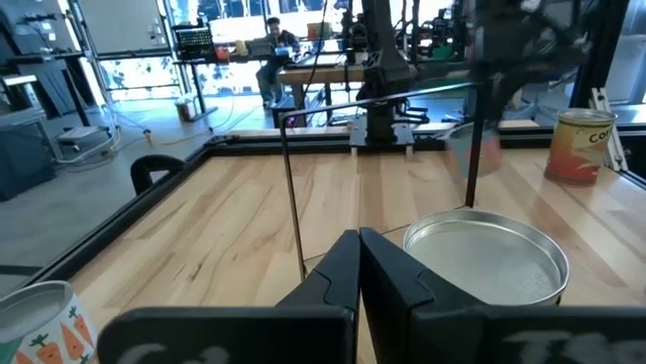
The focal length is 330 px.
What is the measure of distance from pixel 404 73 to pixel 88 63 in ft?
14.186

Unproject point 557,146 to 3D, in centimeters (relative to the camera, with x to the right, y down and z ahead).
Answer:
(34.3, -5.8, 47.9)

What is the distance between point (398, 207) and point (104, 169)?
325.1 cm

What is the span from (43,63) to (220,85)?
5.538ft

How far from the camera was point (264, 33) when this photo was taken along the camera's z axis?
349.4 centimetres

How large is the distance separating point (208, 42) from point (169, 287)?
3.675m

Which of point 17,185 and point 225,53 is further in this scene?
point 225,53

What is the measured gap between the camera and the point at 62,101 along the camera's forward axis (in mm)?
3504

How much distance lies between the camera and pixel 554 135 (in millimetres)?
487

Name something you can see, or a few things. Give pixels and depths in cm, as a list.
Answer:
- carrot-labelled can [40, 324]: 24.5 cm

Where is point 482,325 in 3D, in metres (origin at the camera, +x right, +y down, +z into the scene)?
(0.018, 0.016, 0.036)

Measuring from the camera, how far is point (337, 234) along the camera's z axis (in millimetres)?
417

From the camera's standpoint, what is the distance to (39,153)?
2775 millimetres

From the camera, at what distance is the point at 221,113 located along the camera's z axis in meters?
3.986

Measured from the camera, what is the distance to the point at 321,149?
26.68 inches

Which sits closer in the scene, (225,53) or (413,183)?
(413,183)

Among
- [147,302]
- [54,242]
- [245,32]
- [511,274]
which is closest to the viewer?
[511,274]

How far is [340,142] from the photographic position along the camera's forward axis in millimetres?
680
